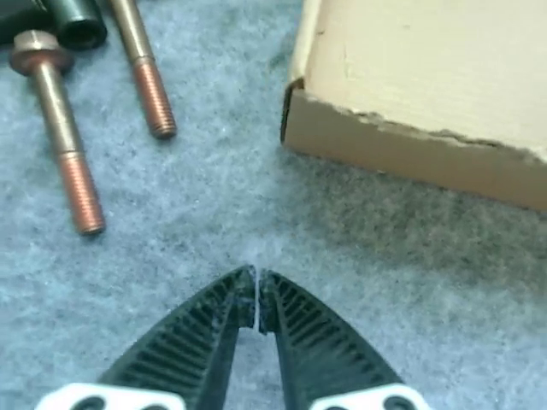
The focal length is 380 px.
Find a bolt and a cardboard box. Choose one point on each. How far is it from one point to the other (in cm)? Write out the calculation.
Bolt: at (38, 57), depth ≈ 13.6 cm
Cardboard box: at (424, 90), depth ≈ 15.4 cm
Gap across the image ≈ 14.3 cm
Depth gap = 15.4 - 13.6 = 1.8 cm
Total distance = √(gap across the image² + depth gap²) = √(14.3² + 1.8²) = 14.4 cm
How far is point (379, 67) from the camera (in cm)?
15.5
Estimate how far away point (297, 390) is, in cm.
8.0
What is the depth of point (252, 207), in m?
0.143
